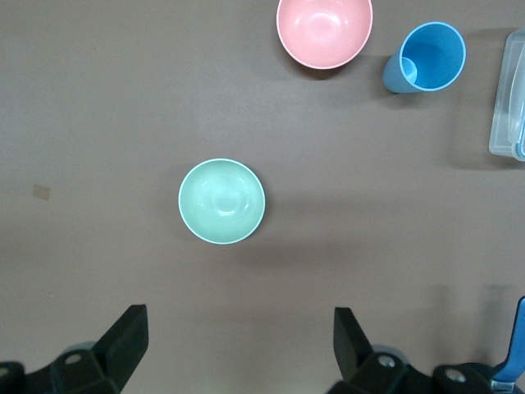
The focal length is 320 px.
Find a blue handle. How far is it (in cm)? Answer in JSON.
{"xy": [513, 367], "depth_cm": 49.4}
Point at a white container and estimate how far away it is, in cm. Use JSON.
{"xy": [507, 139], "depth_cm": 48.6}
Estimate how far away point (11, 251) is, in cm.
57.1
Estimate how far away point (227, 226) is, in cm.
53.0
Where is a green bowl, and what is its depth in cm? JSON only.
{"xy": [221, 194], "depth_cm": 53.5}
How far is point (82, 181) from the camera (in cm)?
54.7
